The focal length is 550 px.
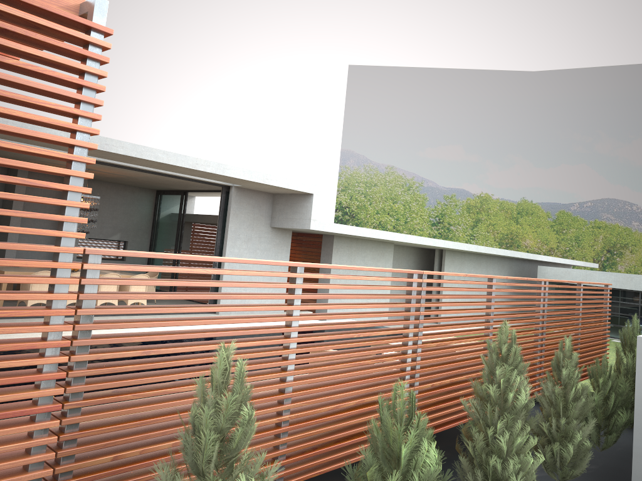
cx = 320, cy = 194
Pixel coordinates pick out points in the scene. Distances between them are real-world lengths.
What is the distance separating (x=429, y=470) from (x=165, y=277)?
1414cm

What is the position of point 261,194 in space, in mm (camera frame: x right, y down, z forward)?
(-1598, 11, 14946)

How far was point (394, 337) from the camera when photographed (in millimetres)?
5557

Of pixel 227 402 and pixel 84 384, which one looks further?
pixel 84 384

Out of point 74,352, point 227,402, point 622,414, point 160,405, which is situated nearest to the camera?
point 227,402

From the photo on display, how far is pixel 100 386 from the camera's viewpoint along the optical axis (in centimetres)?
320

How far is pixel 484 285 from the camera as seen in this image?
82.0 feet

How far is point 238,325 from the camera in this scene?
1235cm

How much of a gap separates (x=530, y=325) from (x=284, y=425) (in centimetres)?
494

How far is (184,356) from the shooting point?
148 inches

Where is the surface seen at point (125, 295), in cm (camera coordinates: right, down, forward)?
(-117, 61, 332)

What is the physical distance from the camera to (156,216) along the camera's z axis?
58.5 feet

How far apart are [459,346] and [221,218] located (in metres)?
8.77

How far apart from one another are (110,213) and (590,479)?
13953 mm

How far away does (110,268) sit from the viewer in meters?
3.24

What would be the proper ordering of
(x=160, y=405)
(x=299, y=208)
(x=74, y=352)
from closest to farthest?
(x=74, y=352), (x=160, y=405), (x=299, y=208)

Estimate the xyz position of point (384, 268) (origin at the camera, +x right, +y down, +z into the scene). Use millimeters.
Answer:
(610, 719, 5308)

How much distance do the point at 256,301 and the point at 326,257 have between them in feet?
10.6

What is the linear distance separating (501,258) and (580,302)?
56.4 ft

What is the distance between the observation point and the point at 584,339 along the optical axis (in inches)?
395

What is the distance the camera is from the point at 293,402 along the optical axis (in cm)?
444

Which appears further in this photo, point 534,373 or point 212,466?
point 534,373

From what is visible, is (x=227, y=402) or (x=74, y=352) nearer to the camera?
(x=227, y=402)
